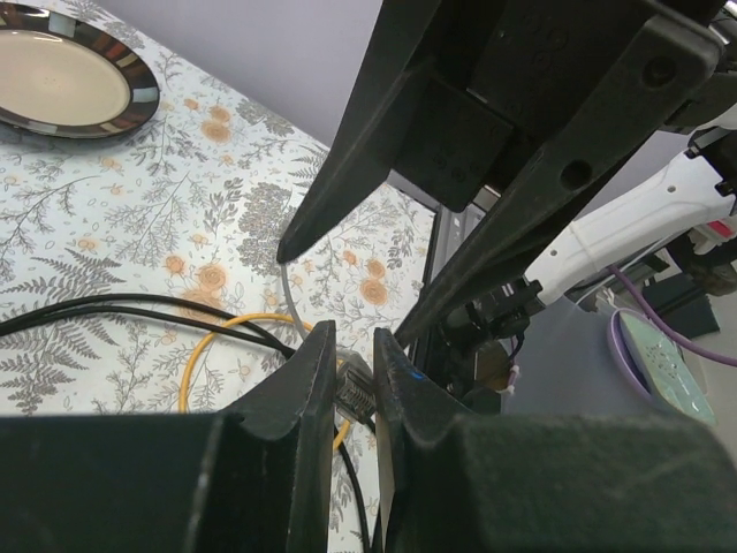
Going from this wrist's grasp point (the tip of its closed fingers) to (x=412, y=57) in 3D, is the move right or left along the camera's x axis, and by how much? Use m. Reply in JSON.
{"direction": "right", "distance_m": 0.018}

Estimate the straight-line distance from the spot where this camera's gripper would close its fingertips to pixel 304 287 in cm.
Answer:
38.6

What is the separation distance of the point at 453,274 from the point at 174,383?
1.077 ft

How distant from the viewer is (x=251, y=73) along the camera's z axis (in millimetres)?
699

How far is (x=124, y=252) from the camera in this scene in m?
0.443

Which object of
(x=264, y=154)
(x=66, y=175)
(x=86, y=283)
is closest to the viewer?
(x=86, y=283)

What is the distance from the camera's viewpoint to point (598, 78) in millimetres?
134

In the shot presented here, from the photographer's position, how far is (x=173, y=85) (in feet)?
2.028

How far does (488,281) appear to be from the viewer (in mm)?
178

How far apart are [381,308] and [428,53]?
17.10 inches

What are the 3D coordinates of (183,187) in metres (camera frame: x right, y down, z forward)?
(-0.206, -0.109, 0.526)

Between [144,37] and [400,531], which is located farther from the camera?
[144,37]

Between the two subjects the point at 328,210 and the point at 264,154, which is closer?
the point at 328,210

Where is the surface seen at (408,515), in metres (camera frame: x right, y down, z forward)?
(0.007, 0.032, 0.061)

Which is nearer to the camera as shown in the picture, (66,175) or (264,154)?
(66,175)

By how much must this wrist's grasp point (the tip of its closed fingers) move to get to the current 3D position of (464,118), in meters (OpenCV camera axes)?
(0.041, -0.079, 0.019)

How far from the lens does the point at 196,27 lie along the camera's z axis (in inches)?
26.37

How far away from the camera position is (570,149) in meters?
0.133

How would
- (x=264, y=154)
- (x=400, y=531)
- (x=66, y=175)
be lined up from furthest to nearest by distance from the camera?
(x=264, y=154), (x=66, y=175), (x=400, y=531)

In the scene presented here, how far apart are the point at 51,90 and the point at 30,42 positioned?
0.259 feet

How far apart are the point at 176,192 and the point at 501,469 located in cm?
54.5

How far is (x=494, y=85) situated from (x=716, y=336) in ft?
9.573

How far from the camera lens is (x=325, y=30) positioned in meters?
0.636

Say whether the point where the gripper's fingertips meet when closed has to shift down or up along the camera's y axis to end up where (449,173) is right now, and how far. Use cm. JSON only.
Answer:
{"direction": "up", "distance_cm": 6.3}

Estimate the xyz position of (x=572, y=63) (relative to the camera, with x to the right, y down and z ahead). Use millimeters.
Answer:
(65, -66, 137)

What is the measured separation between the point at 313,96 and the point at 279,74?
6.1cm

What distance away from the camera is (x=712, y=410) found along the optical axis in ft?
2.461
